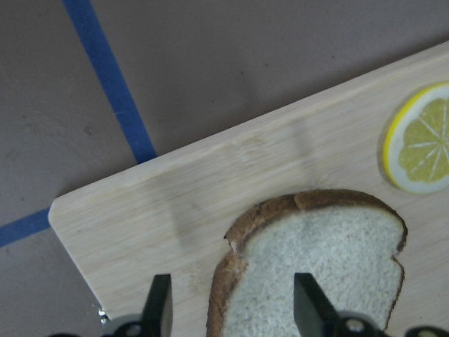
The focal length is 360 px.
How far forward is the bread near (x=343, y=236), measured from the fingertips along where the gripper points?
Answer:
Approx. 0.6 in.
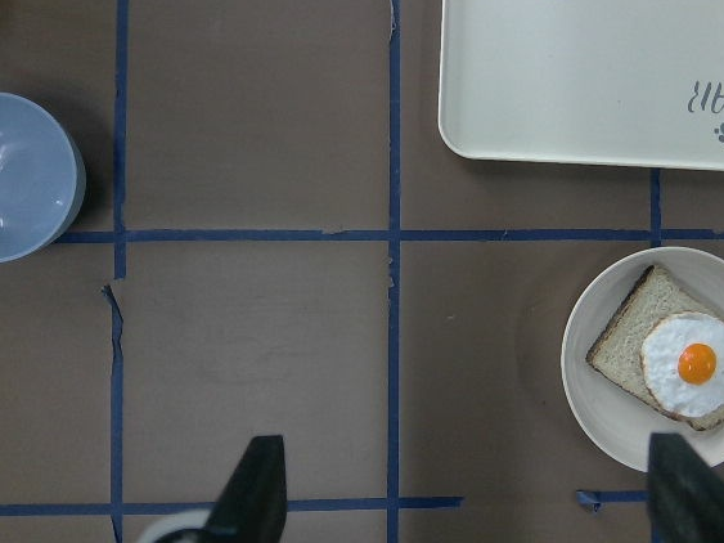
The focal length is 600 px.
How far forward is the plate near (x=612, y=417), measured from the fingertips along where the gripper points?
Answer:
Approx. 14.1 in.
